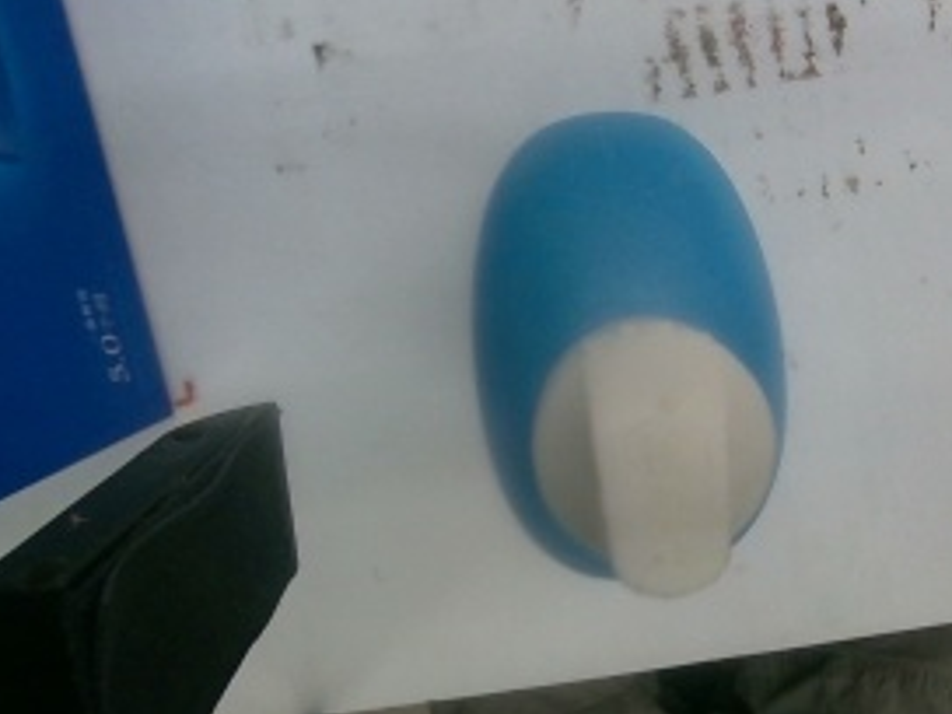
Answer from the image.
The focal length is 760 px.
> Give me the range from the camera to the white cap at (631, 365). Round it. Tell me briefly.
Approximately 10 cm.
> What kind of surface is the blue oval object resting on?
It is resting on a flat white surface with some dark, worn marks.
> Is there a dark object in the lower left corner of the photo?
Yes, there is.
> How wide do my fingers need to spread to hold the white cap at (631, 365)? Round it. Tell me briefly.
3 cm, roughly.
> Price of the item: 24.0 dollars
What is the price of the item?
The price of the item is 24.0 dollars.
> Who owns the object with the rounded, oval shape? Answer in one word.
Unknown
